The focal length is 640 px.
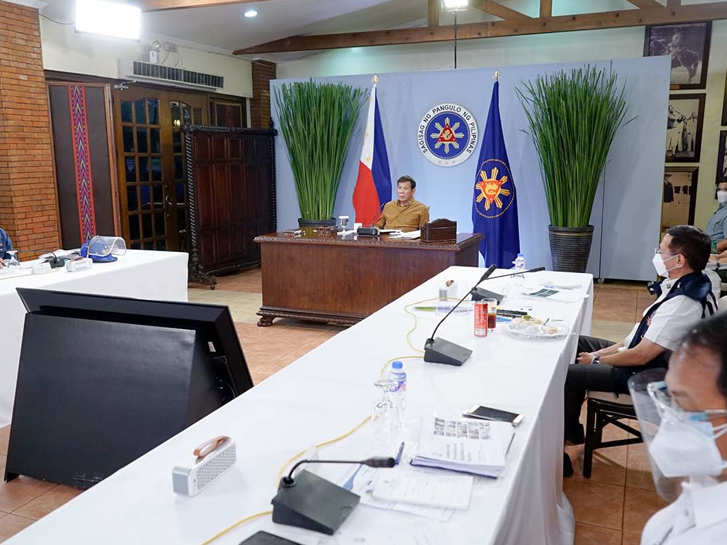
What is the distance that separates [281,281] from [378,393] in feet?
11.5

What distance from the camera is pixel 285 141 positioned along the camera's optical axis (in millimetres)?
7733

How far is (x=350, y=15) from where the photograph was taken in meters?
8.83

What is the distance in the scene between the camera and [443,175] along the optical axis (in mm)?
7502

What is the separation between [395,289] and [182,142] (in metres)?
4.15

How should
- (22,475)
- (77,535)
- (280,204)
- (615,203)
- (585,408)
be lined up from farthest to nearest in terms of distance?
(280,204) > (615,203) > (585,408) > (22,475) > (77,535)

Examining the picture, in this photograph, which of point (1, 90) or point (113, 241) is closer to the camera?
point (113, 241)

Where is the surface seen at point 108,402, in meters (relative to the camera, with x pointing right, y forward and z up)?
(-1.02, 2.53, -0.52)

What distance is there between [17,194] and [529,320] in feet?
16.8

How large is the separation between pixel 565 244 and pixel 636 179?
1.18 m

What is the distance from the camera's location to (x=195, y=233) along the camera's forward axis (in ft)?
23.9

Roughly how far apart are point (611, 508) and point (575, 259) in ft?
14.3

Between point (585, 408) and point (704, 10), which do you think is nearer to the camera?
point (585, 408)

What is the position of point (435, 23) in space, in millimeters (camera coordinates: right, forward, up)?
(981, 8771, 3390)

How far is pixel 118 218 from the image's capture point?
702 cm

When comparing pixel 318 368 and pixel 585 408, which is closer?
pixel 318 368

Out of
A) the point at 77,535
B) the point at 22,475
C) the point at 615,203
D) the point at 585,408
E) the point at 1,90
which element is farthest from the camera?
the point at 615,203

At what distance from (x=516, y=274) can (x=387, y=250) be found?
1.76 metres

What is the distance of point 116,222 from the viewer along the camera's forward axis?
702 cm

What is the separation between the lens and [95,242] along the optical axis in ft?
14.9

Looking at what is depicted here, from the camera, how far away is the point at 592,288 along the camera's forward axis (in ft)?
13.0

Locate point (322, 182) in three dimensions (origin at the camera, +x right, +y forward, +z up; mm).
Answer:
(-481, 7427, 1049)

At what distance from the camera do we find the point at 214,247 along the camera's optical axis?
762cm
